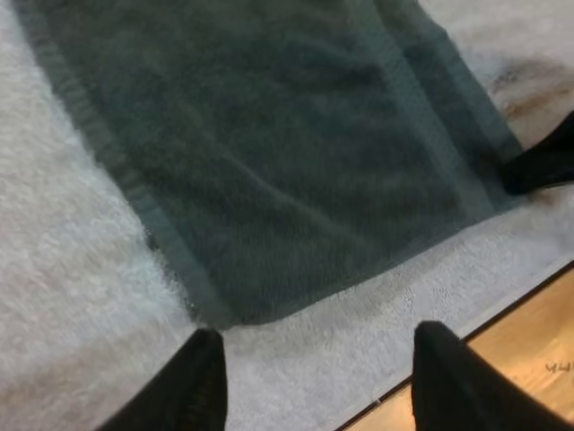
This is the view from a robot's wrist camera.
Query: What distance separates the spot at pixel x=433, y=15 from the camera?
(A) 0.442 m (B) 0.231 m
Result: A
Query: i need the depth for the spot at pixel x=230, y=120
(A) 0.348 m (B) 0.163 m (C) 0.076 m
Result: A
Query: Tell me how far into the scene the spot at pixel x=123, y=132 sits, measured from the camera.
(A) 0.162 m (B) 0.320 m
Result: B
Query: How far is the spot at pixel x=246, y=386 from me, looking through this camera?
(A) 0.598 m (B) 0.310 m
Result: B
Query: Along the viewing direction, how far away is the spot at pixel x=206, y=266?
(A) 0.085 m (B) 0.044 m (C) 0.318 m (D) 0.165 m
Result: C
